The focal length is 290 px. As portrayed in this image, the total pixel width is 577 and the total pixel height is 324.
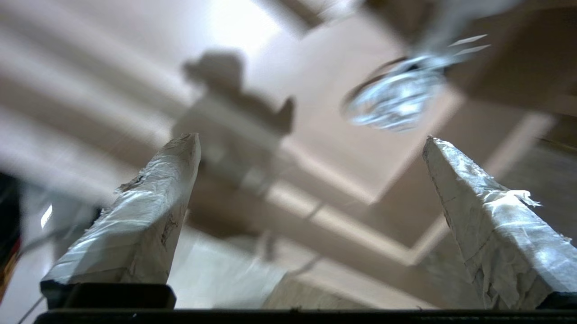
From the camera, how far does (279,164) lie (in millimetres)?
403

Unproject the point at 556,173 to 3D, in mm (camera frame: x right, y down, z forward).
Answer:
(326, 12, 353)

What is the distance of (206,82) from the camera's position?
0.347 m

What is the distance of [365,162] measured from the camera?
425 millimetres

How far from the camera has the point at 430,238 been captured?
1.152 feet

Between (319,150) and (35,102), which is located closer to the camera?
(35,102)

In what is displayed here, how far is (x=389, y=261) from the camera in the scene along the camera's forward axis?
374mm

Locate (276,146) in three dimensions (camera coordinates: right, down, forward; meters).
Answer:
(-0.018, -0.023, 0.392)

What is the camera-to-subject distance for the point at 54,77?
12.50 inches

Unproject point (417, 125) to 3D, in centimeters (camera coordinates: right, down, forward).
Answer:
(18.2, -5.4, 41.7)

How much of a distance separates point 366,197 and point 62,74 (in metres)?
0.420

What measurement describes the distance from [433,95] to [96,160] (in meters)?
0.412

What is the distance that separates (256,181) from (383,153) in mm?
187

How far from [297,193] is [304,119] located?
103 millimetres

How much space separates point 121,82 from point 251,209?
0.210 metres

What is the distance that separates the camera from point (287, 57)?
1.159 feet

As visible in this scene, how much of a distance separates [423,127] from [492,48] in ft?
0.440

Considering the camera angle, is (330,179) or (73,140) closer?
(73,140)

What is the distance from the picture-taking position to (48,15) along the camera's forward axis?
29.7 centimetres

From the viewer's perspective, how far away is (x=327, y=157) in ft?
1.350

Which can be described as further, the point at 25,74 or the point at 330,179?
the point at 330,179
